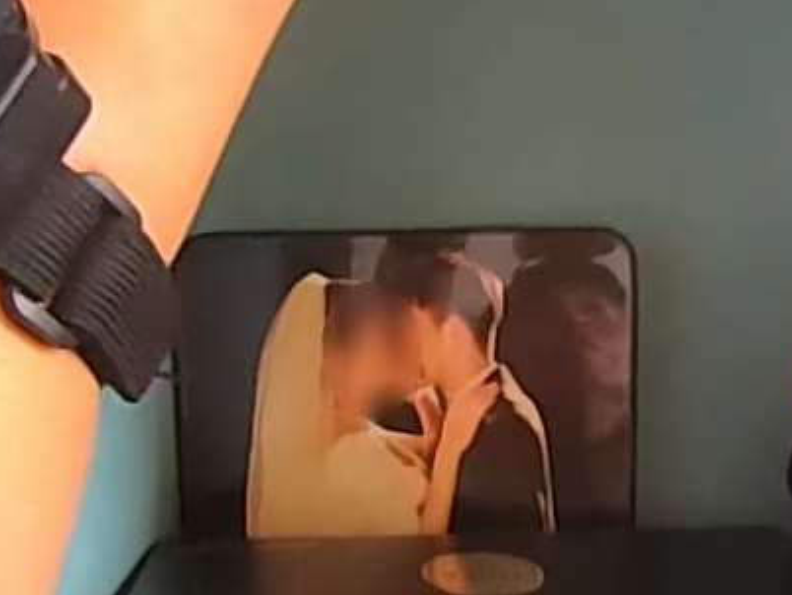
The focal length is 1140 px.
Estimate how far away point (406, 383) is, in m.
0.606
